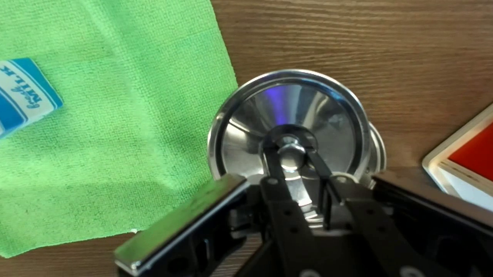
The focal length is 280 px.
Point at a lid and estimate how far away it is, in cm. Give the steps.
Position in the image: (291, 96)
Endpoints: (211, 126), (368, 123)
Size in the image = sqrt((368 - 211)**2 + (126 - 123)**2) = 157 px
True size ~ 10.0 cm
Distance from the camera = focal length * true size / size in the image = 280 * 10.0 / 157 = 17.8 cm
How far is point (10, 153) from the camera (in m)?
0.221
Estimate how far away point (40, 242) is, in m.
0.252
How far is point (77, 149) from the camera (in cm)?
22.4
